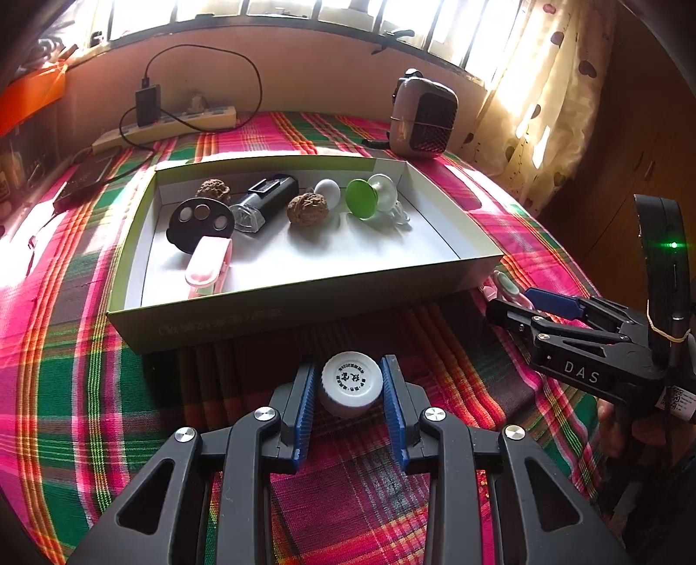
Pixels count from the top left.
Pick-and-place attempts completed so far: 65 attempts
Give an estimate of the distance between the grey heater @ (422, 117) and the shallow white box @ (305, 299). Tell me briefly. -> My estimate is 0.348 m.
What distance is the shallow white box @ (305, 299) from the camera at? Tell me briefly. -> That's 0.123 m.
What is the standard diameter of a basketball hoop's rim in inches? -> 18 inches
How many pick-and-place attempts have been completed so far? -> 65 attempts
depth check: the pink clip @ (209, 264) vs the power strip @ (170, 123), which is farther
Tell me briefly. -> Probably the power strip.
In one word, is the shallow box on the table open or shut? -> Open
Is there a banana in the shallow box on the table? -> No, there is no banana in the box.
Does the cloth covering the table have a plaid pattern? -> Yes, it does.
